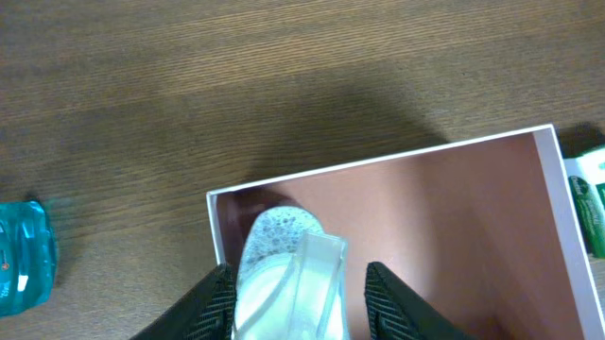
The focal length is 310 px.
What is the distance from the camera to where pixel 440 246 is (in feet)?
0.83

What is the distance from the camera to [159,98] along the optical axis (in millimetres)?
249

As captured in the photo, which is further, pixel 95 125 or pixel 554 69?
pixel 554 69

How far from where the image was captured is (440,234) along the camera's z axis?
255mm

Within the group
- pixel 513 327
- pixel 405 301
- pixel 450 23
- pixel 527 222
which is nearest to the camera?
pixel 405 301

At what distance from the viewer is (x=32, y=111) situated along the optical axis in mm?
244

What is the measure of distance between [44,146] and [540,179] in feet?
1.16

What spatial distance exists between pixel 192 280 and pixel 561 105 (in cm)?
34.9

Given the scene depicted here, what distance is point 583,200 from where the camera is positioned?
0.808 ft

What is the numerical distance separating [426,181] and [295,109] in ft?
0.41

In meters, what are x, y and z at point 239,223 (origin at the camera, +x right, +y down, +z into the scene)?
(-0.049, 0.041, 0.239)

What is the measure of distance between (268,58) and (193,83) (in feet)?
0.21

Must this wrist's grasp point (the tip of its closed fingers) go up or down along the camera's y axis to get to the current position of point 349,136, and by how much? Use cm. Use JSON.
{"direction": "up", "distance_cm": 6.2}

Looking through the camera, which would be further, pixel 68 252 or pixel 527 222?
pixel 68 252

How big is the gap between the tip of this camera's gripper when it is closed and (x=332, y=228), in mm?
159

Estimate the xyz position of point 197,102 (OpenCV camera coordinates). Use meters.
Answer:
(-0.086, -0.056, 0.250)

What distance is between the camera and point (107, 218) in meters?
0.24

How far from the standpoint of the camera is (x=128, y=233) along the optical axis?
0.24 meters

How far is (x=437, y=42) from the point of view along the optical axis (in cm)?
26.6

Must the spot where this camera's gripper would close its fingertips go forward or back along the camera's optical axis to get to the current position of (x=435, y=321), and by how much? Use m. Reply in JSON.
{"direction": "back", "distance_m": 0.036}

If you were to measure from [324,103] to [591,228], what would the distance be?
241mm

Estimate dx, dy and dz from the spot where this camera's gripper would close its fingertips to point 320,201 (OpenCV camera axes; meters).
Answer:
(0.016, -0.008, 0.157)

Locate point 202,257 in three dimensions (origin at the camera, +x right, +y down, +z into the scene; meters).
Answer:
(-0.080, 0.069, 0.243)

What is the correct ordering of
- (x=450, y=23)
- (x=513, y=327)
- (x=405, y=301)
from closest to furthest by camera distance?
(x=405, y=301), (x=513, y=327), (x=450, y=23)

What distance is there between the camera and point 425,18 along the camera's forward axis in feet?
0.88

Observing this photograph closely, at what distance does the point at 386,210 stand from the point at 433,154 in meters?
0.06

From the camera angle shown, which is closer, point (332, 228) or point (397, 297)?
point (397, 297)
